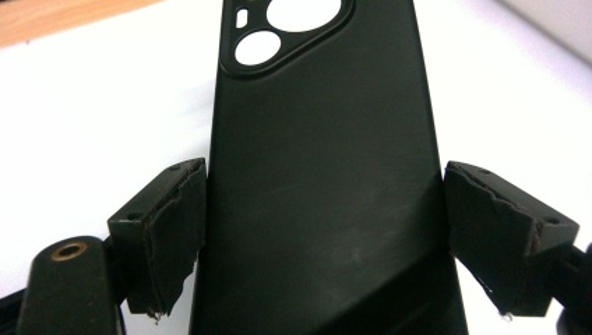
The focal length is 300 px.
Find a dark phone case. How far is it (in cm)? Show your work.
Location: (326, 260)
Endpoints: (209, 166), (438, 167)
Apparent size = sqrt((438 - 209)^2 + (167 - 166)^2) = 229 px
True size: about 6.6 cm
Depth = focal length * true size / apparent size = 300 * 6.6 / 229 = 8.6 cm
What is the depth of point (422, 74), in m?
0.094
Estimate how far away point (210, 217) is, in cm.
8.7
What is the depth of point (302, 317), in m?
0.075
